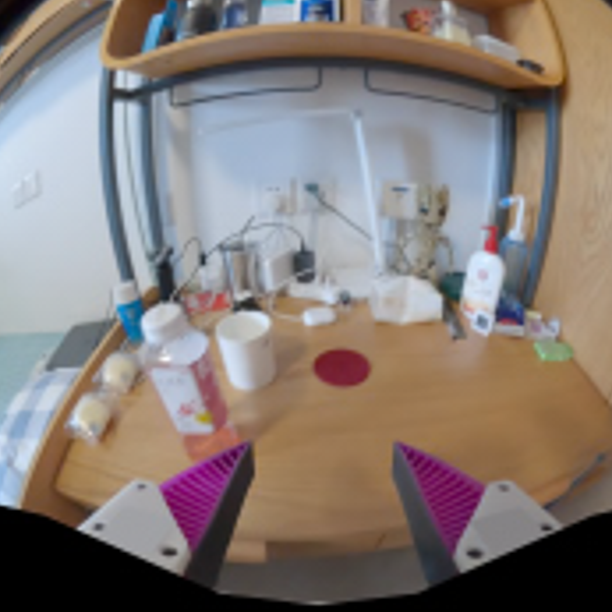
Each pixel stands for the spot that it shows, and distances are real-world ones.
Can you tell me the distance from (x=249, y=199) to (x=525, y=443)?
692mm

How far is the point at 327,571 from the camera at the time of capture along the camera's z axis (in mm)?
682

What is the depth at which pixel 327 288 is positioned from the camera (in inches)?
24.90

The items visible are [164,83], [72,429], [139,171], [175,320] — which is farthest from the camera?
[139,171]

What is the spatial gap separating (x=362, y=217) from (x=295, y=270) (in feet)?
0.673

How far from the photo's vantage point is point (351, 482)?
0.931 ft

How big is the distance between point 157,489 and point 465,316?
0.610 meters

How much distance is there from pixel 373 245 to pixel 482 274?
9.69 inches

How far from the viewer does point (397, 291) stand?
54.4 centimetres

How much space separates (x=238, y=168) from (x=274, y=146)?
0.299 ft

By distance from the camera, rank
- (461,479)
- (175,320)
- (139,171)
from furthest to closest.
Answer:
(139,171) → (175,320) → (461,479)

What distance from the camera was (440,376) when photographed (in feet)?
1.382

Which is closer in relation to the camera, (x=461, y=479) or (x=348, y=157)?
(x=461, y=479)

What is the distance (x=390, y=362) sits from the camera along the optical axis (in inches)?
18.11

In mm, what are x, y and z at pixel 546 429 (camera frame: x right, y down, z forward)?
(325, 163, 296)

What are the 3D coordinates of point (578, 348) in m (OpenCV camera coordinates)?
(0.505, 0.069, 0.398)

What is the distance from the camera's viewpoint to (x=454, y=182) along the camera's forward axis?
64.4 cm

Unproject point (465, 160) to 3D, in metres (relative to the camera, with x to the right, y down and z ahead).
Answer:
(0.379, -0.359, 0.617)

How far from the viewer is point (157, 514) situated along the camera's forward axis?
7.5 cm

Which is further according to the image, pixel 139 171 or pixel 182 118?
pixel 139 171

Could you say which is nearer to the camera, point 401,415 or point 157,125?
point 401,415

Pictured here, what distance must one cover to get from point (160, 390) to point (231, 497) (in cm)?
17.5

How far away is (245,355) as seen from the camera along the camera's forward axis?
1.288ft
